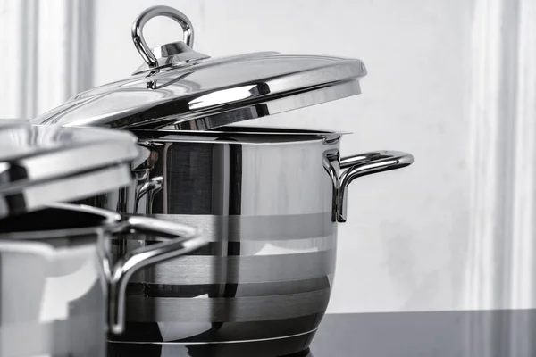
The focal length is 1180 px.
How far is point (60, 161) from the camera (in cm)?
55.1
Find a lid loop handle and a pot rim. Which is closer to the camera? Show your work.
Lid loop handle: at (151, 15), depth ≈ 91.6 cm
Pot rim: at (241, 135), depth ≈ 80.1 cm
Comparison: 80.1 < 91.6
Closer: pot rim
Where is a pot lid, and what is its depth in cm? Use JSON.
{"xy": [207, 87], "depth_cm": 78.3}
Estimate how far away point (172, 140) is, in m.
0.776
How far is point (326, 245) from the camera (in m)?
0.847
